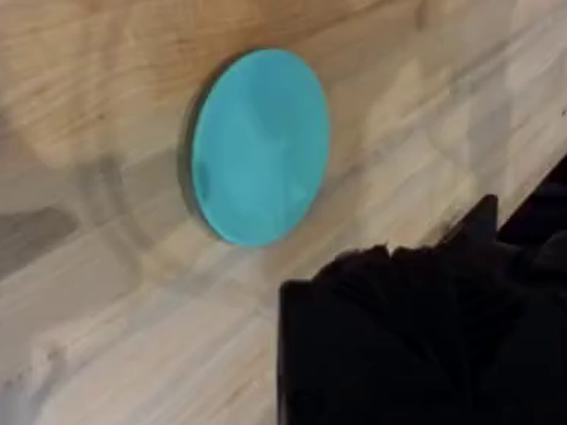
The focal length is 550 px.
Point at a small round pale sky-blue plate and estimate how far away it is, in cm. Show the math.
Location: (260, 137)
Edges: (260, 50), (260, 244)
Apparent span = 244 − 50 = 194 px
Actual span ≈ 11.3 cm
Distance from the camera = focal length × actual span / apparent span = 550 × 11.3 / 194 = 32.0 cm
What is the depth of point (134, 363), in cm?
29.4
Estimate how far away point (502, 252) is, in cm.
53.4
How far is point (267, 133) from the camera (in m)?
0.323
